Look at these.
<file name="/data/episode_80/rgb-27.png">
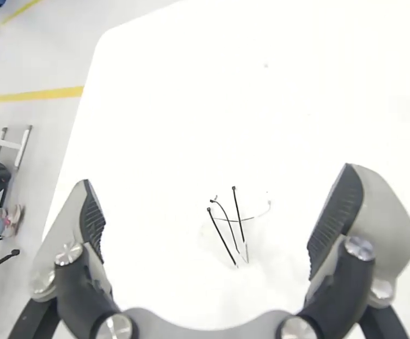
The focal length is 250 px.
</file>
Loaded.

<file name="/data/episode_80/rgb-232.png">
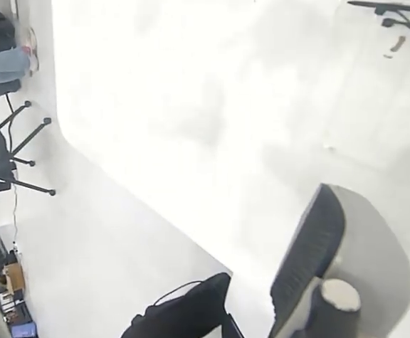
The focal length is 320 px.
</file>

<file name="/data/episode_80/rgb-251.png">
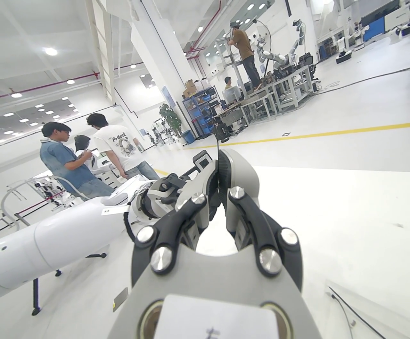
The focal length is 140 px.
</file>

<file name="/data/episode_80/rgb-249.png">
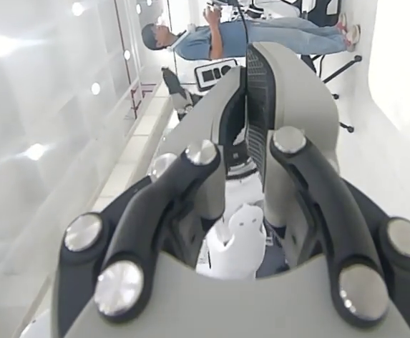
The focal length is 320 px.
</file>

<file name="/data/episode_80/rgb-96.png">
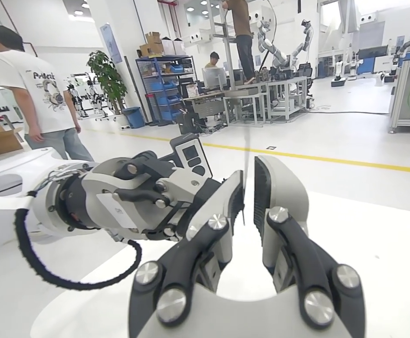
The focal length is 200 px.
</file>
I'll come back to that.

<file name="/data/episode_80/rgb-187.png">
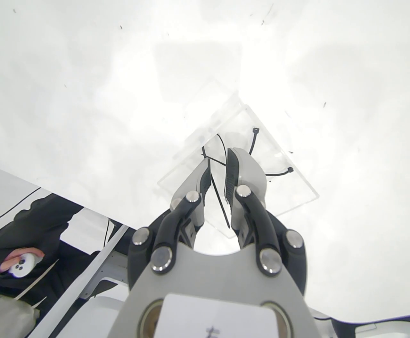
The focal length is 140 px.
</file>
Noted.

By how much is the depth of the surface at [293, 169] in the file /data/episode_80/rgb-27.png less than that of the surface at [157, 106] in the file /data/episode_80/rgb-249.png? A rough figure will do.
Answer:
648 cm
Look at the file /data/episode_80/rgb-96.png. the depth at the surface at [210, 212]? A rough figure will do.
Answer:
9 cm
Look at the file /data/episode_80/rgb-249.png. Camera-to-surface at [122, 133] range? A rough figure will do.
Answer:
630 cm
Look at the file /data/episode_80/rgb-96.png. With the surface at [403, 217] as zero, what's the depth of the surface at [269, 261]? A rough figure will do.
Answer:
-29 cm
